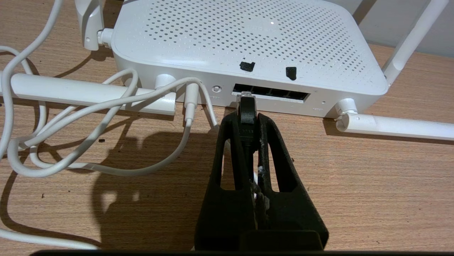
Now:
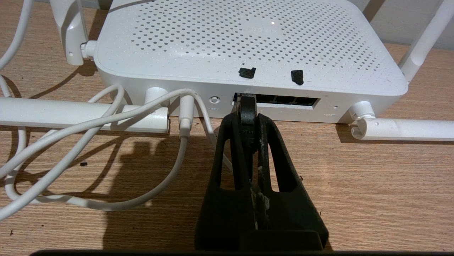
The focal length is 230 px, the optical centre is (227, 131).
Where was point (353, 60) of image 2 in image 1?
[341, 62]
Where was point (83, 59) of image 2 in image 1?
[99, 45]
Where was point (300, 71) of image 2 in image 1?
[294, 68]
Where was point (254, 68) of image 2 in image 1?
[253, 62]
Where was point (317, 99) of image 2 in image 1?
[308, 94]
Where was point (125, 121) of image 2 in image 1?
[139, 103]
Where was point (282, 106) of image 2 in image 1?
[276, 99]
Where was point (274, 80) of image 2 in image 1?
[270, 74]
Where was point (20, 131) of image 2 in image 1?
[40, 106]
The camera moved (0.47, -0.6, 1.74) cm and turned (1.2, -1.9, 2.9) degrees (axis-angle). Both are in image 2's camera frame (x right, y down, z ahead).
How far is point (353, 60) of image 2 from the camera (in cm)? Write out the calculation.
Match in image 1: (341, 62)
Lens distortion: small
Corrected for the turn = (341, 62) rotated by (-1.2, 1.9, -2.9) degrees = (346, 60)
Disparity in x = 346 − 353 = -7 px, too small to triangulate
Depth ≈ 15.8 cm
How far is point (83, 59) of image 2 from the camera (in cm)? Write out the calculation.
Match in image 1: (99, 45)
Lens distortion: small
Corrected for the turn = (99, 45) rotated by (-1.2, 1.9, -2.9) degrees = (106, 58)
Disparity in x = 106 − 83 = 23 px
Pixels from centre = 106 − 227 = -121 px
Depth = (focal length × move right − pixels from centre × move ahead) ÷ disparity = (230 × 0.47 − (-121) × 1.74) ÷ 23 = (108.1 − (-210.54)) ÷ 23 = 318.64 ÷ 23 = 13.9 cm
